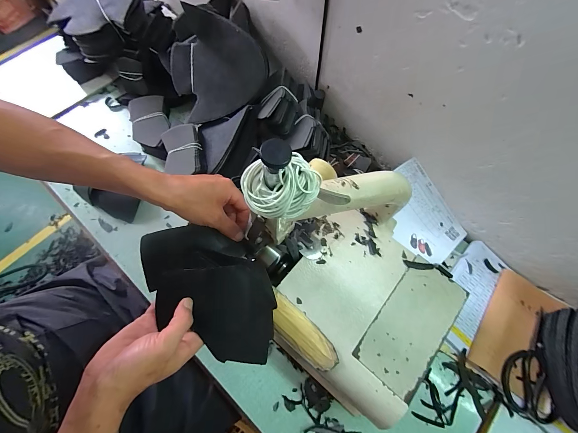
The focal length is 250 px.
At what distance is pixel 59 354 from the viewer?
0.339 m

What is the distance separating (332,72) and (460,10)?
22.7cm

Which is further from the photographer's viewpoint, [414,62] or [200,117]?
[200,117]

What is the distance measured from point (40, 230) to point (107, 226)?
1.040 meters

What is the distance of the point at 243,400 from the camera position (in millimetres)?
422

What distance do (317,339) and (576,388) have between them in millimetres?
414

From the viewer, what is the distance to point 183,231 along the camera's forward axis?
0.345 meters

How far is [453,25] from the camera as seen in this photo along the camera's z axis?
31.8cm

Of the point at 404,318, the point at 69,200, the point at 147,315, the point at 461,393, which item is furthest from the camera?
the point at 69,200

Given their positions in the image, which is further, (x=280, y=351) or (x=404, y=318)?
(x=280, y=351)

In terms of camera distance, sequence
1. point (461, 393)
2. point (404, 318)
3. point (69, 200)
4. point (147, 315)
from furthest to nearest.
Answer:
1. point (69, 200)
2. point (461, 393)
3. point (404, 318)
4. point (147, 315)

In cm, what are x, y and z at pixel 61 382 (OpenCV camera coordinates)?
(-28.9, 21.1, 32.1)

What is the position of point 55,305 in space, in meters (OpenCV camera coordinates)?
(-0.371, 0.142, 0.403)

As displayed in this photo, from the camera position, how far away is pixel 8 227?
3.868 feet

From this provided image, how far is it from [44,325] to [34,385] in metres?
0.108

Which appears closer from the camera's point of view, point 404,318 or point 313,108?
point 404,318

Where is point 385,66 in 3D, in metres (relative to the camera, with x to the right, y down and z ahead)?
(0.160, -0.247, 0.418)

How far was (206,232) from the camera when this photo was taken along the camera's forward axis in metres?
0.355

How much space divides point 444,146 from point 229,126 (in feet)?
1.324

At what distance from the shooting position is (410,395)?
32.1 cm

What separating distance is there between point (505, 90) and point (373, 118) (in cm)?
21.9

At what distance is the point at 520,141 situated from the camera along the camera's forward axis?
35.8cm

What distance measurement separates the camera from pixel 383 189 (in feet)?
0.981
